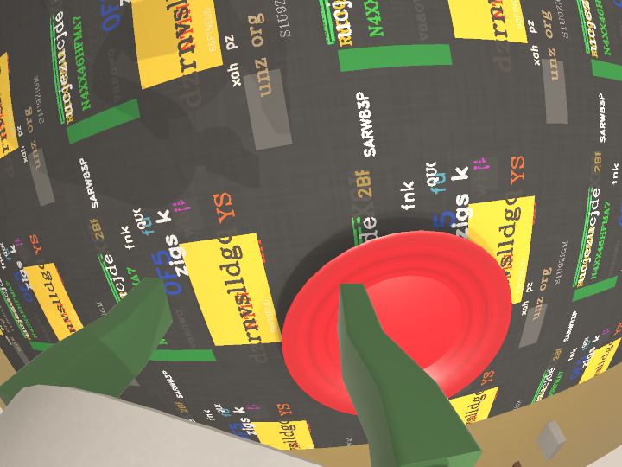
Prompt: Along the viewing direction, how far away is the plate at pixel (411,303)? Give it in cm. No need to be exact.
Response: 25 centimetres

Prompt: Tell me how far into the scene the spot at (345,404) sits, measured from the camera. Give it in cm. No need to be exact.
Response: 28 centimetres

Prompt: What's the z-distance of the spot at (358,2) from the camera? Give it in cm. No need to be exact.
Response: 17 centimetres

